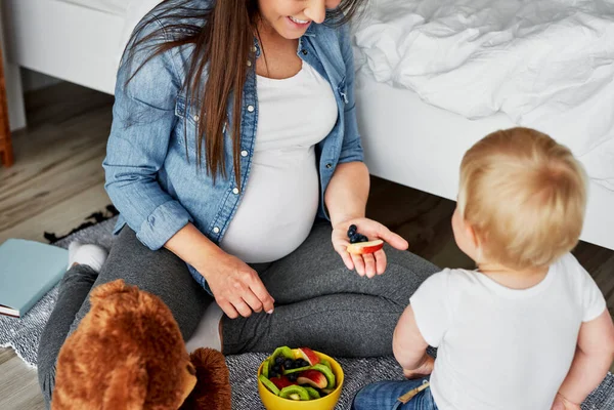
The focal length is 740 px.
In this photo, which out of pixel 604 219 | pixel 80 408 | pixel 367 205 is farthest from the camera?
pixel 367 205

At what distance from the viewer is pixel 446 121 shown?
1590 millimetres

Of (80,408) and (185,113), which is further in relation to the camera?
(185,113)

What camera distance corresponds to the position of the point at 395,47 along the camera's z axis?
159 centimetres

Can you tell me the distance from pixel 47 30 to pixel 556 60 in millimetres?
1458

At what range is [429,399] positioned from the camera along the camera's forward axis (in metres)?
1.08

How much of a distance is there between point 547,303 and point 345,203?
0.52 m

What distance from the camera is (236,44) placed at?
120 centimetres

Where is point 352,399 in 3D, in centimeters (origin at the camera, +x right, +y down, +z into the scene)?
(9, 36, 138)

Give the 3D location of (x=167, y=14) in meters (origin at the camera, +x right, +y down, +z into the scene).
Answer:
(-0.24, -0.33, 1.26)

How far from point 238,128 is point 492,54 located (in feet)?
1.85

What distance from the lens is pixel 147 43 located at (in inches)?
48.7

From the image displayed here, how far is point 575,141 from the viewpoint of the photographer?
1.40m

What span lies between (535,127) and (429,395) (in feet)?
2.04

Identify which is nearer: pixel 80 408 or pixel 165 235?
pixel 80 408

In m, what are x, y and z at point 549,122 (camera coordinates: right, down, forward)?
(0.47, -0.16, 1.42)

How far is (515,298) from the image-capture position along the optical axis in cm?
95

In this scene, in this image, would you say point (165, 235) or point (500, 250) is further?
point (165, 235)

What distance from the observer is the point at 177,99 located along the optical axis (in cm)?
126

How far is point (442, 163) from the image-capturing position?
1.63 meters

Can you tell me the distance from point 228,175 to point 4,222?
0.92m

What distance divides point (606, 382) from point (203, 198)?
2.87 feet

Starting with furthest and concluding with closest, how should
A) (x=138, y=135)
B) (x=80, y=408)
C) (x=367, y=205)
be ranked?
(x=367, y=205) > (x=138, y=135) > (x=80, y=408)
